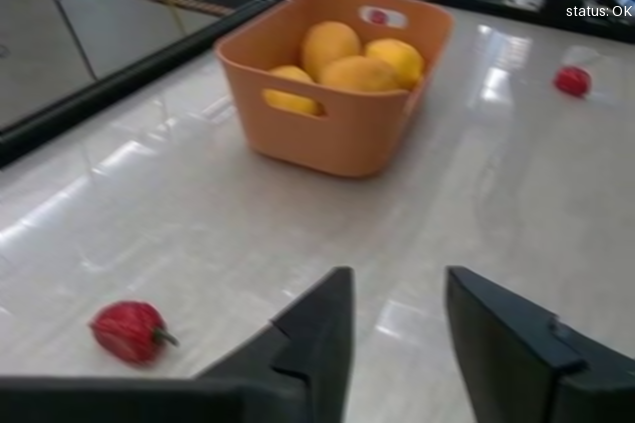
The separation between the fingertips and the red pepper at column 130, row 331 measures seventeen centimetres.
